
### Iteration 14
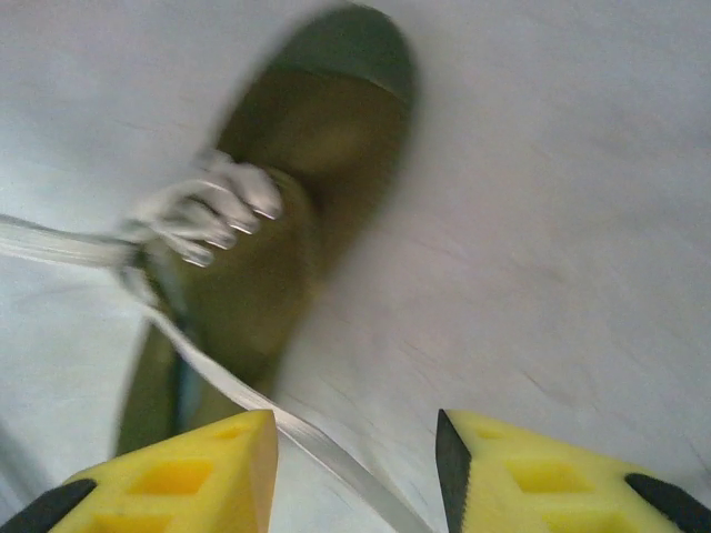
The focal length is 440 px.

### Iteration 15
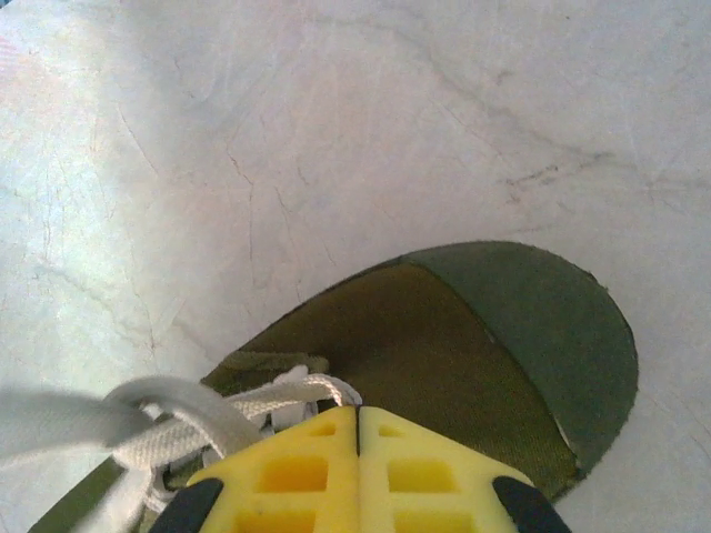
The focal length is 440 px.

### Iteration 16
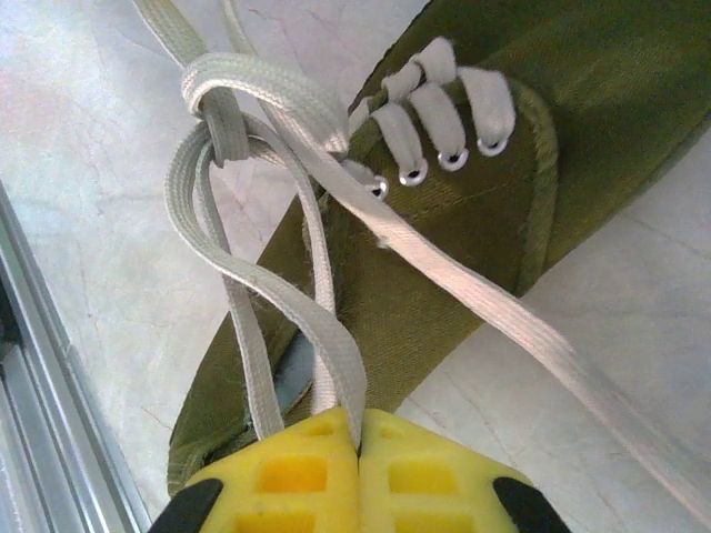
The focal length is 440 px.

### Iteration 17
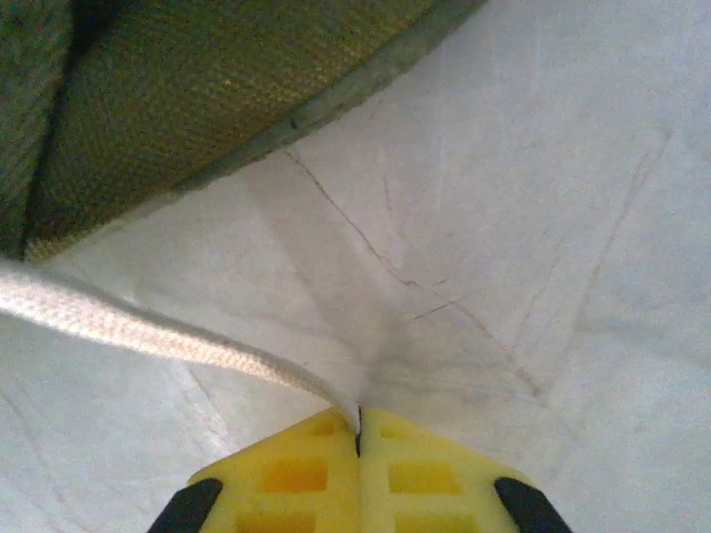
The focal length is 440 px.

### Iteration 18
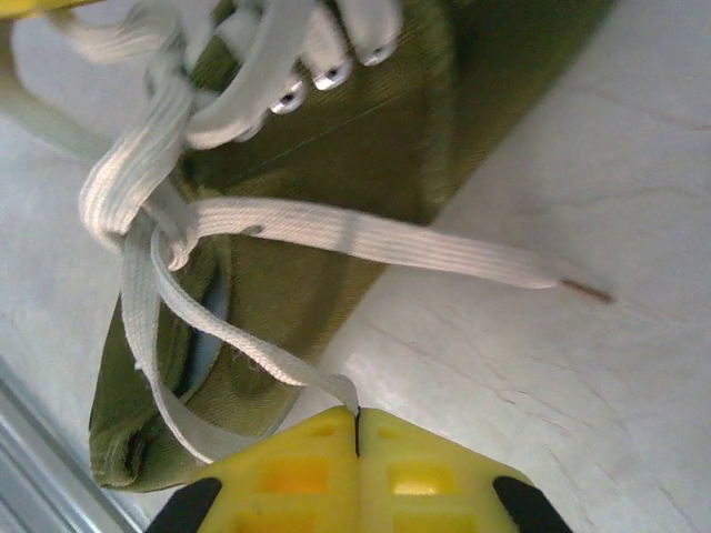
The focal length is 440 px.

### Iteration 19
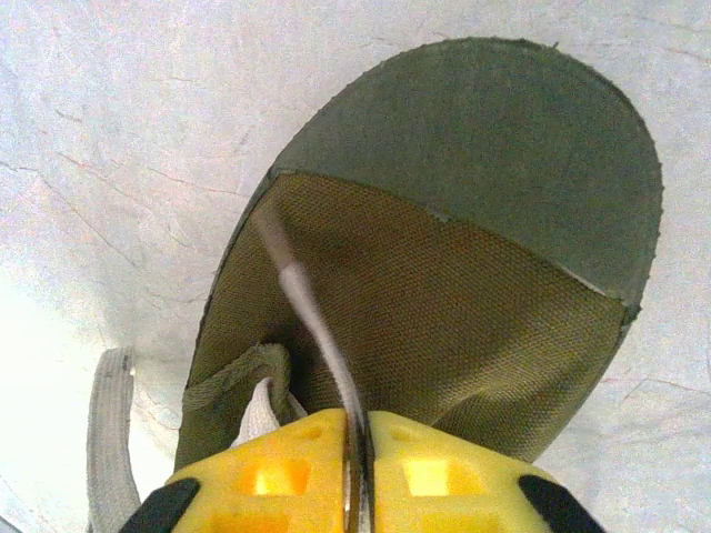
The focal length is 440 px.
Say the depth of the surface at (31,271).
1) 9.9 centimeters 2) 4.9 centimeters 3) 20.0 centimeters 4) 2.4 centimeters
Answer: 3
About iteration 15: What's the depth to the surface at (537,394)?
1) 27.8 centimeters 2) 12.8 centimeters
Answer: 2
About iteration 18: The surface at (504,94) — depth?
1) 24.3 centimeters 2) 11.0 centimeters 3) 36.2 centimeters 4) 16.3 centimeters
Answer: 2
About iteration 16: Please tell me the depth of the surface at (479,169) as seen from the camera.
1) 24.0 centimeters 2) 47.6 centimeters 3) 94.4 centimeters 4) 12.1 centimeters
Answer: 4
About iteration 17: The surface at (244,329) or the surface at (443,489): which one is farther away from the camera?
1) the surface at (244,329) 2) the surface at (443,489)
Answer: 1
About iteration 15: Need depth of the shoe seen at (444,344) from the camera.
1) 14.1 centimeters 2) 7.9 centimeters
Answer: 1
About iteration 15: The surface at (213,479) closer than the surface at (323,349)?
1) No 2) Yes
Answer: 2
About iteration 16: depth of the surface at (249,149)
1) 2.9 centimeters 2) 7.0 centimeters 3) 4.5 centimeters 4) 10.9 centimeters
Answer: 4
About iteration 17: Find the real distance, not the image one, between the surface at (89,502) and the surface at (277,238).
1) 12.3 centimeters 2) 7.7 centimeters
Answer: 2
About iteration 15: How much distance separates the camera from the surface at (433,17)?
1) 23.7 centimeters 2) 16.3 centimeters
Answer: 1
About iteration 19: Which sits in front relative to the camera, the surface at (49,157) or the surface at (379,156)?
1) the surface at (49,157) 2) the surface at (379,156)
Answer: 2
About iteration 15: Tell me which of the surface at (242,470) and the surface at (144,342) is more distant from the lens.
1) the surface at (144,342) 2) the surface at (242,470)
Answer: 1
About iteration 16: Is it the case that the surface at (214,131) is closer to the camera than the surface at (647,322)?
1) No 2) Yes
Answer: 2
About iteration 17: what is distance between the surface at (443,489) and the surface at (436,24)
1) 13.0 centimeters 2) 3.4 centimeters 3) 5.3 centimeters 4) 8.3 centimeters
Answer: 4
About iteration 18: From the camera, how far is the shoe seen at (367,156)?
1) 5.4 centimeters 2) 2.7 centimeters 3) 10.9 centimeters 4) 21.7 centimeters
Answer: 3
